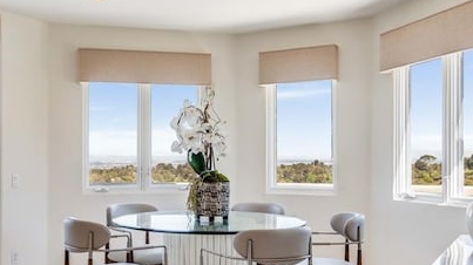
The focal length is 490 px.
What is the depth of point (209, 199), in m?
3.336
